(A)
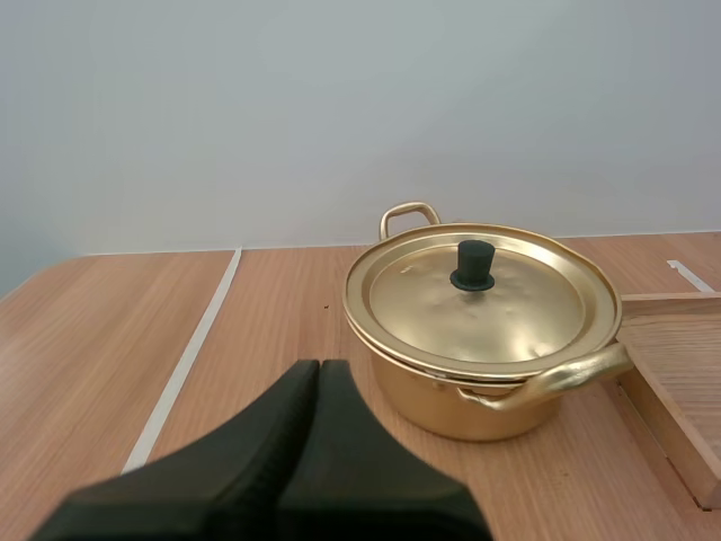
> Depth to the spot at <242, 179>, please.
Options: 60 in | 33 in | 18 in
18 in
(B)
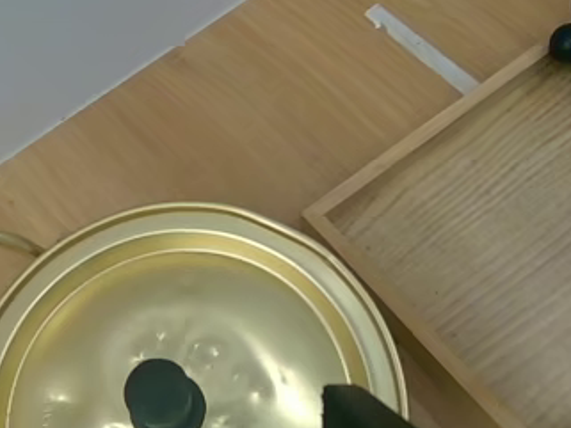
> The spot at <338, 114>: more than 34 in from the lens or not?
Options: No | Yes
No
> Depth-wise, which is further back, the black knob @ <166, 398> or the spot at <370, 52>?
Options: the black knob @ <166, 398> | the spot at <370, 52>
the spot at <370, 52>
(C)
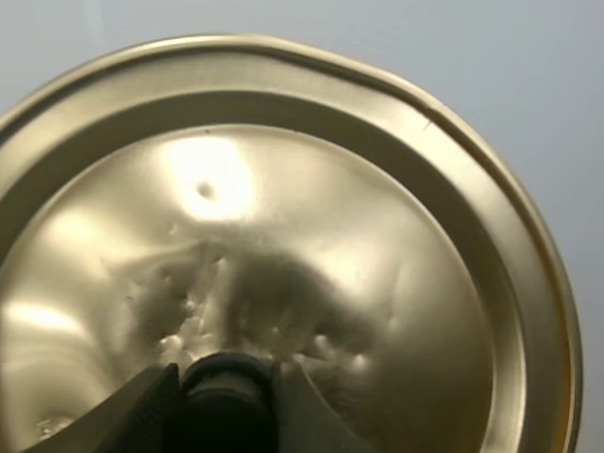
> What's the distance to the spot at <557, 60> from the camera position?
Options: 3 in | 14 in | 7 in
14 in
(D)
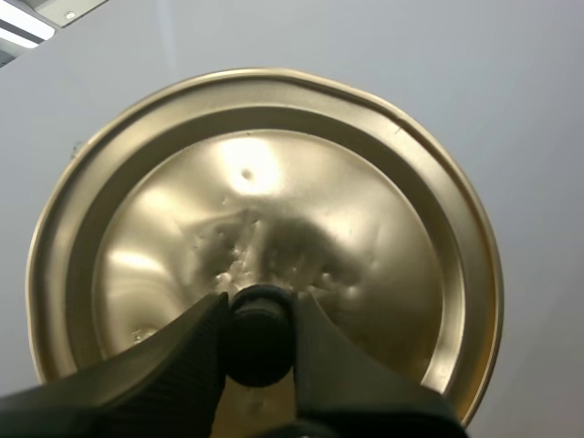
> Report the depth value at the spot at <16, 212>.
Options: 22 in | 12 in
12 in
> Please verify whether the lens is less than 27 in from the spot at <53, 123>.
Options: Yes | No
Yes
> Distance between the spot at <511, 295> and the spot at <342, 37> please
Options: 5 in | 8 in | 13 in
13 in
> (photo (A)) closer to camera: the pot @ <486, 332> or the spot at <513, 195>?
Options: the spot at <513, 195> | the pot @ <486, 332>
the pot @ <486, 332>
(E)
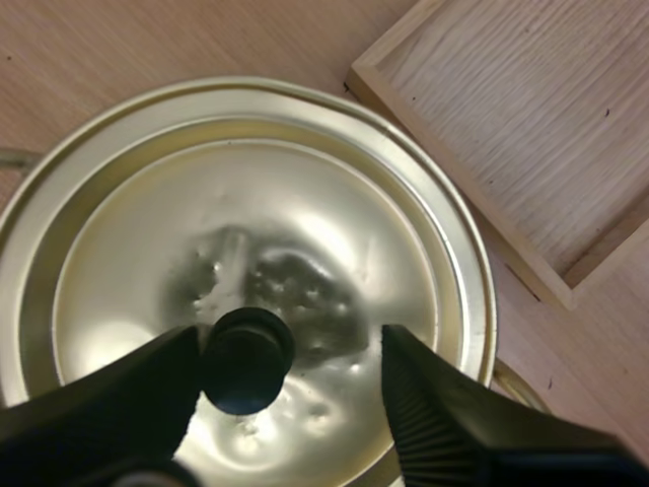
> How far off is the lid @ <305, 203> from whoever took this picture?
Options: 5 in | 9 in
5 in
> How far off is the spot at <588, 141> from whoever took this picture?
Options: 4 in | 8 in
8 in
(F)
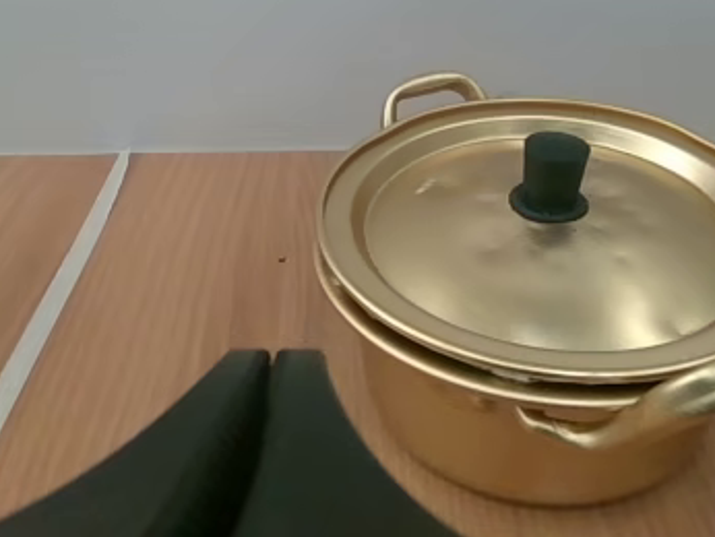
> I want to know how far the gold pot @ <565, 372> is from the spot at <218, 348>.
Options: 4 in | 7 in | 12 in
7 in
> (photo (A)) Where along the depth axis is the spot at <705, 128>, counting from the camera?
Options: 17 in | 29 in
17 in
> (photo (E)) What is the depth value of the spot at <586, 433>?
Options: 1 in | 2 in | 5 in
2 in
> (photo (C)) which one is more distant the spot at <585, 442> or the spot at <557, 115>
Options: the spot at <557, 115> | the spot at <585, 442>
the spot at <585, 442>
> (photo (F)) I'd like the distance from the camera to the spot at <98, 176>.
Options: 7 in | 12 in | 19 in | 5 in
19 in
